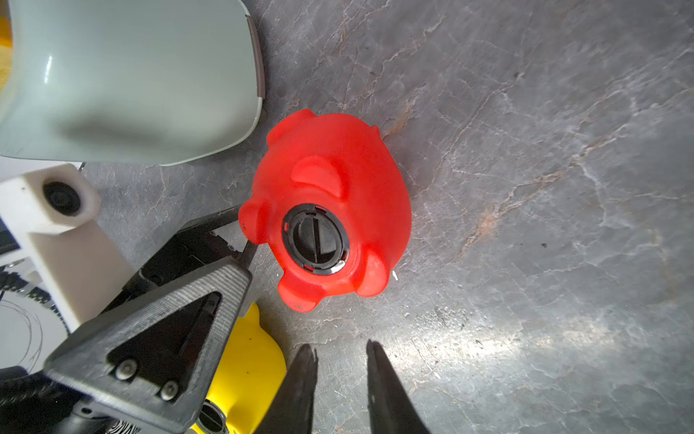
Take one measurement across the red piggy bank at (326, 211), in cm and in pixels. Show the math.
Actual span: about 11.6 cm
Endpoints: (280, 122), (370, 296)
Span in pixels = sqrt((370 - 280)^2 + (296 - 122)^2) = 196 px
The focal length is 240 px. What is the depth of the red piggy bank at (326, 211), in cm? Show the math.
Depth = focal length * actual span / span in pixels = 240 * 11.6 / 196 = 14.2 cm
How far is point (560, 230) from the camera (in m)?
0.162
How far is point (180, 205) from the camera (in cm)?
36.5
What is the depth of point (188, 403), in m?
0.118
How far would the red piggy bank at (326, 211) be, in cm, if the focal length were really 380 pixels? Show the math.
Depth = focal length * actual span / span in pixels = 380 * 11.6 / 196 = 22.5 cm
